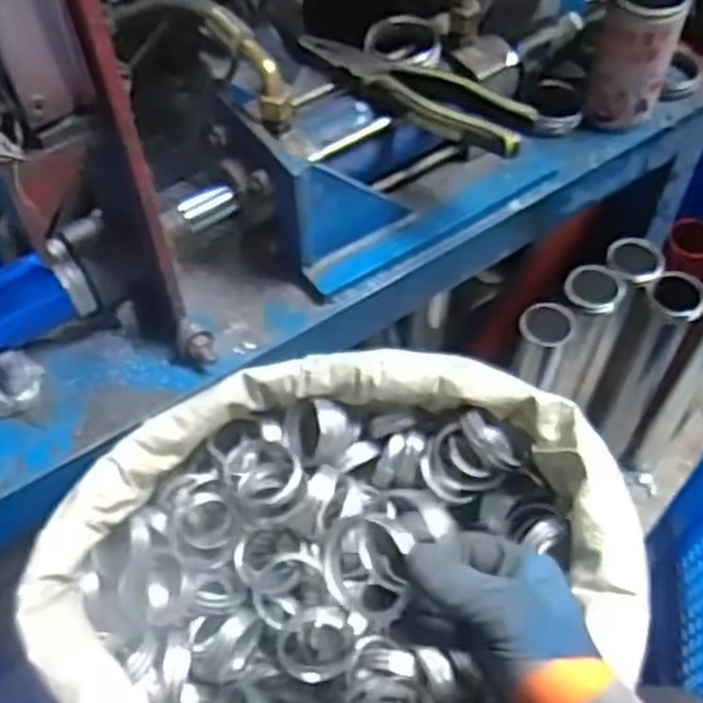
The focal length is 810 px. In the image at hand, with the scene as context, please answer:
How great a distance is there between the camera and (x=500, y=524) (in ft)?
1.966

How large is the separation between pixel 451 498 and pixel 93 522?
266 mm

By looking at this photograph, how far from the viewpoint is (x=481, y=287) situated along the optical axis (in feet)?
3.627

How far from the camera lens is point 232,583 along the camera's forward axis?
1.970 feet

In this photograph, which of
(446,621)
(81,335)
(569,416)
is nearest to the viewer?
(446,621)

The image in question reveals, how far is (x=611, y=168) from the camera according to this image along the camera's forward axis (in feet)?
2.534

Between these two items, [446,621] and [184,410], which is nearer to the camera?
[446,621]

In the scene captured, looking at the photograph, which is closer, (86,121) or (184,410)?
(86,121)

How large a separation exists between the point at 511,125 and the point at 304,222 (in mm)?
170

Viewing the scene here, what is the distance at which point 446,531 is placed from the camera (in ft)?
1.415

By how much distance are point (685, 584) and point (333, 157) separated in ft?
1.494

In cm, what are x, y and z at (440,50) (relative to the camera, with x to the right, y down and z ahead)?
(7.0, -22.6, 68.8)

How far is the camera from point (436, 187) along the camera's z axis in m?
0.715

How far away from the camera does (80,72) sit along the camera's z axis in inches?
18.25

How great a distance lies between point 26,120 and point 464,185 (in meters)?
0.374

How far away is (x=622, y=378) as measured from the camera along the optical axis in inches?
37.24

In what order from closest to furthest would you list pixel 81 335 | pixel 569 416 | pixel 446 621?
pixel 446 621 → pixel 569 416 → pixel 81 335

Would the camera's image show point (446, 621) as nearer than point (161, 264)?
Yes

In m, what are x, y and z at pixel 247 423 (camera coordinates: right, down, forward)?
(-0.085, 0.062, 0.660)

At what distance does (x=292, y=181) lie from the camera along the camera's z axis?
0.602 meters

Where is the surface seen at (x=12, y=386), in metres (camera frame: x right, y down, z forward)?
(-0.242, 0.029, 0.585)

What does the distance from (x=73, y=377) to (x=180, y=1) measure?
11.19 inches

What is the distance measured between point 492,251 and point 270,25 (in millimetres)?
373
